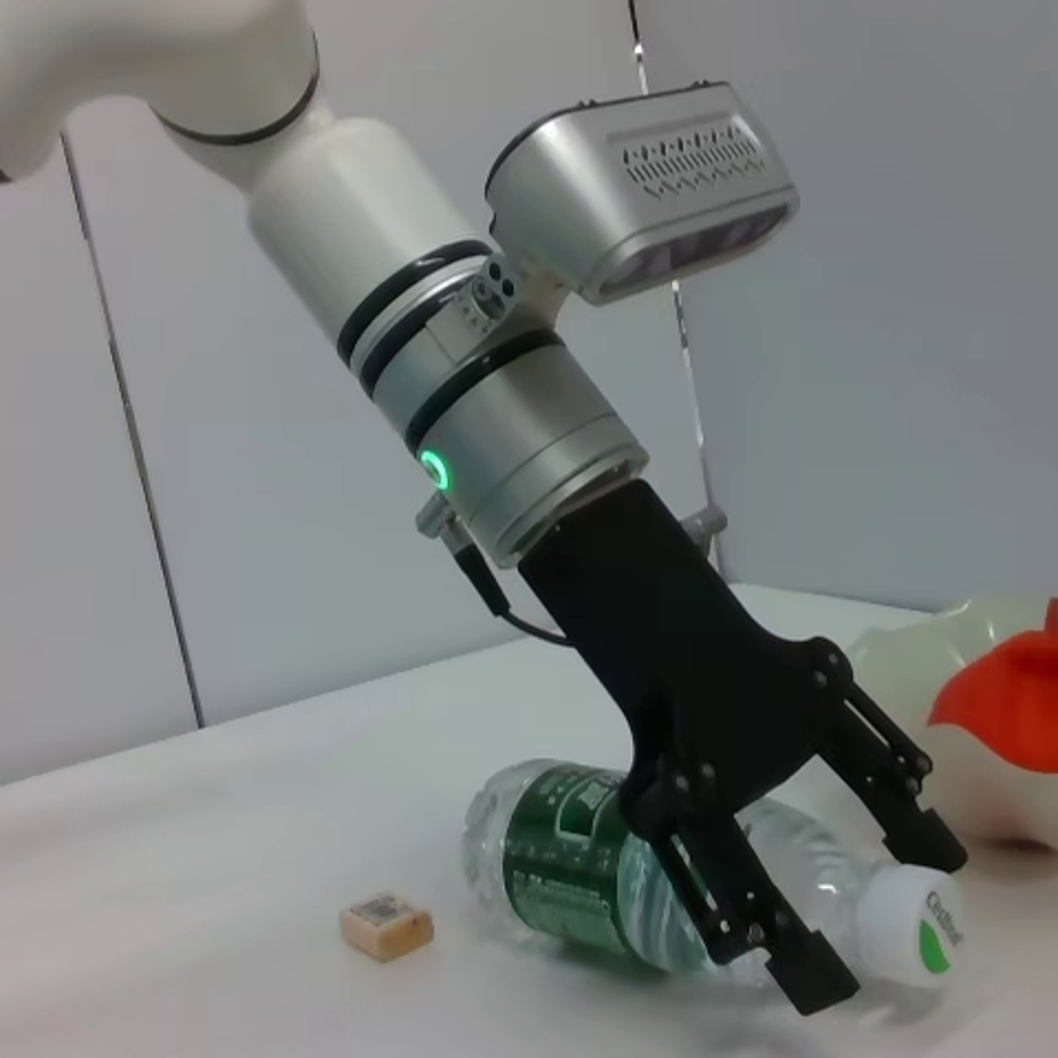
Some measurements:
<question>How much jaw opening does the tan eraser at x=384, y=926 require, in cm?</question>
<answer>2.9cm.</answer>
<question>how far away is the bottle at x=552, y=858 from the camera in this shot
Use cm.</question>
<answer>43.8cm.</answer>
